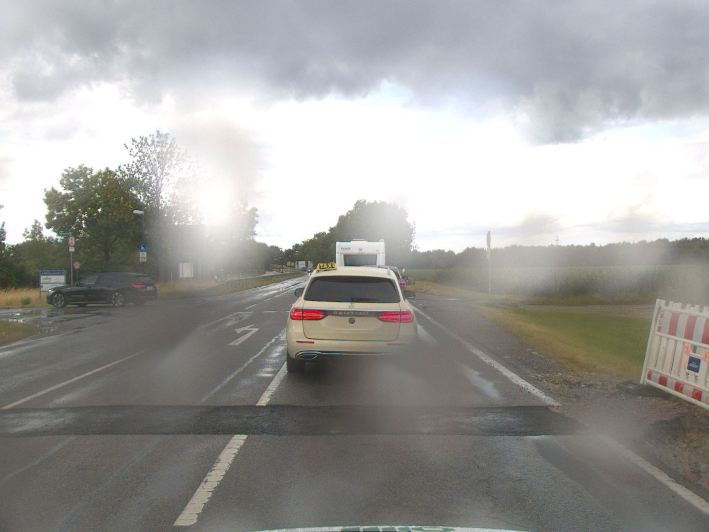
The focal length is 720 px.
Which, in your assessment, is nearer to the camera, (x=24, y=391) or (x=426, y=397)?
(x=426, y=397)

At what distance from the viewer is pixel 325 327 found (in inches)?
360

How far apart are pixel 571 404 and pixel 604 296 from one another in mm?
31592

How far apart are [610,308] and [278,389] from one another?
25623mm

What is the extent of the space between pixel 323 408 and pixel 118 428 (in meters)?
2.81

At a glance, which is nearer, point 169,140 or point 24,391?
point 24,391

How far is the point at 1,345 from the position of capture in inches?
601

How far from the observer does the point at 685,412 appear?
7386 mm

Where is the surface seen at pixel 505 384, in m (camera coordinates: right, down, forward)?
(1.99, 1.48, 9.41)

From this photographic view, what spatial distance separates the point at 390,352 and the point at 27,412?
4.22m

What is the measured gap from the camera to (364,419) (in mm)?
8982

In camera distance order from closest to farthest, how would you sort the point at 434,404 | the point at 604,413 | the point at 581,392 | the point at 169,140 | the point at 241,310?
the point at 604,413 < the point at 434,404 < the point at 581,392 < the point at 241,310 < the point at 169,140

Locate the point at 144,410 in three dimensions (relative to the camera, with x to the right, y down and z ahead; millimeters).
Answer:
(-2259, 1484, 7728)

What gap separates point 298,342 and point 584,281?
32.3 m

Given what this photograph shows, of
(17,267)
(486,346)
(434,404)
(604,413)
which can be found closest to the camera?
(604,413)

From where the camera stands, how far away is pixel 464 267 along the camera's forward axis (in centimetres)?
7489

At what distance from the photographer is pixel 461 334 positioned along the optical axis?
16.2m

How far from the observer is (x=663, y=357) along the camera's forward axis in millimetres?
8398

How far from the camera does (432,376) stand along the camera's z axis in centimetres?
996

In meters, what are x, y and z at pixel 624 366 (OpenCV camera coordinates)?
(4.41, 1.57, 11.67)

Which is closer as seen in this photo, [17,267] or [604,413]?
[604,413]

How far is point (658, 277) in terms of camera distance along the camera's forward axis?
39571mm

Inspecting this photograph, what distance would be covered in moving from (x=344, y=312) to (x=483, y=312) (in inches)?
642
